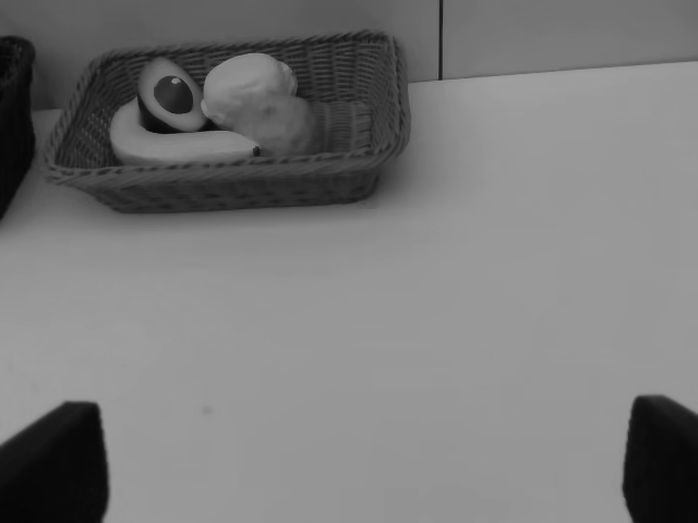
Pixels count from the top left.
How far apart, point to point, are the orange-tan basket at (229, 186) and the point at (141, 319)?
~12.4cm.
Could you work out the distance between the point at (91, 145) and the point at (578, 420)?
~45.3cm.
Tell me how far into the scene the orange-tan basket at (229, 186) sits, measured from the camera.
~52.8cm.
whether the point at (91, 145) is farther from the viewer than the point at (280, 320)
Yes.
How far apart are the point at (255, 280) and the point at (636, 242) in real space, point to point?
~29.1cm.
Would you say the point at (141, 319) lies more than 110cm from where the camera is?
No.
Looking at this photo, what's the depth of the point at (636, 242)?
~49.9cm.
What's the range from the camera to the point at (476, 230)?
~52.6cm.
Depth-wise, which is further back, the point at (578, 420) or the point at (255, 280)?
The point at (255, 280).
